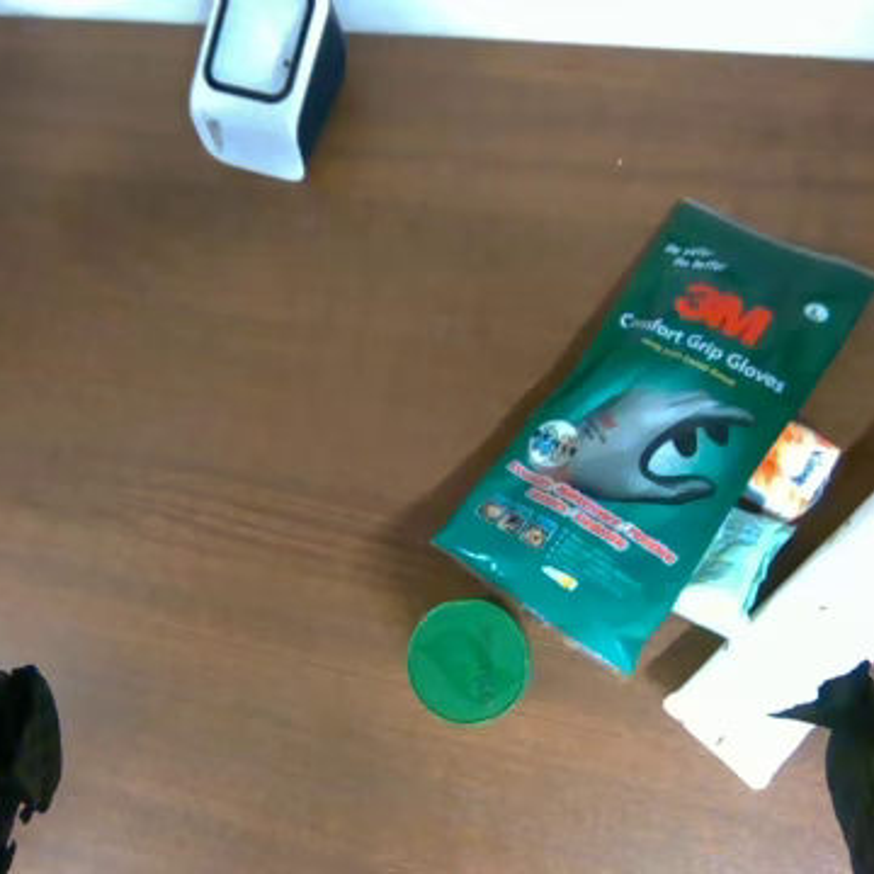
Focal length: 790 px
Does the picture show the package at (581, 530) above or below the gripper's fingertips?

above

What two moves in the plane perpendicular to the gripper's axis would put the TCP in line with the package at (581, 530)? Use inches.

right 3.6 in / down 6.7 in

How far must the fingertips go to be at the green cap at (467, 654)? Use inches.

13.3 in

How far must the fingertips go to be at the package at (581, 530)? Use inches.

14.9 in

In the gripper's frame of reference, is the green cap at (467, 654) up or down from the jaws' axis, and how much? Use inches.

down 8.3 in

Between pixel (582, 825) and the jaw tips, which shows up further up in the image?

the jaw tips

